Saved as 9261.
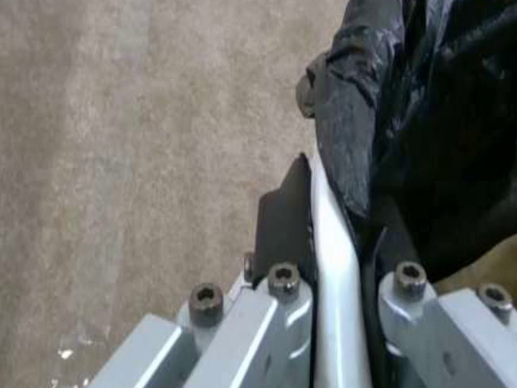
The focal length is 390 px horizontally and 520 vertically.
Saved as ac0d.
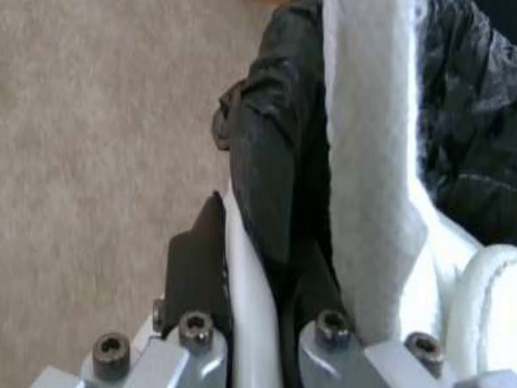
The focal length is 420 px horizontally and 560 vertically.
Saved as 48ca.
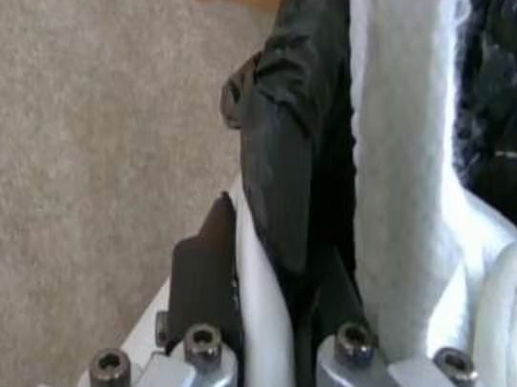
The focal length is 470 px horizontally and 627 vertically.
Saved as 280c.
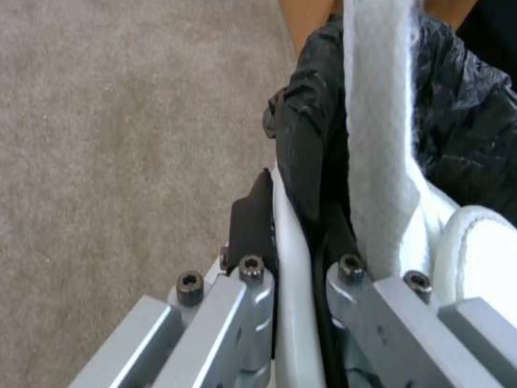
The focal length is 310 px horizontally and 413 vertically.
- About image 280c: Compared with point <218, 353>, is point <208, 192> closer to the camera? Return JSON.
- {"estimate": false}
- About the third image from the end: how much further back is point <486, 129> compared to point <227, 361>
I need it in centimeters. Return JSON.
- {"estimate_cm": 9.7}
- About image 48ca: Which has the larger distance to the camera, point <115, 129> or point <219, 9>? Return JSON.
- {"estimate": "point <219, 9>"}
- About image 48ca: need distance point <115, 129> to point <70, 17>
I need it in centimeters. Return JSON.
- {"estimate_cm": 13.0}
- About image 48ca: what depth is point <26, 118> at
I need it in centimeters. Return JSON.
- {"estimate_cm": 47.9}
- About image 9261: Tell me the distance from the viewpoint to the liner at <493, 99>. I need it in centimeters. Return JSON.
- {"estimate_cm": 17.6}
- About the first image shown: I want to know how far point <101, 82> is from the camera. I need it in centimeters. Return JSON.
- {"estimate_cm": 59.9}
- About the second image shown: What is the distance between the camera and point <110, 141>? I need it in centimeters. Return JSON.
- {"estimate_cm": 56.1}
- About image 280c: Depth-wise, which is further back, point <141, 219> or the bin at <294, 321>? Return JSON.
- {"estimate": "point <141, 219>"}
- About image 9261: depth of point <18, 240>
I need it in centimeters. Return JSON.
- {"estimate_cm": 46.9}
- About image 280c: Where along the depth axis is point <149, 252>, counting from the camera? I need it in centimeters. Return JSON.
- {"estimate_cm": 44.9}
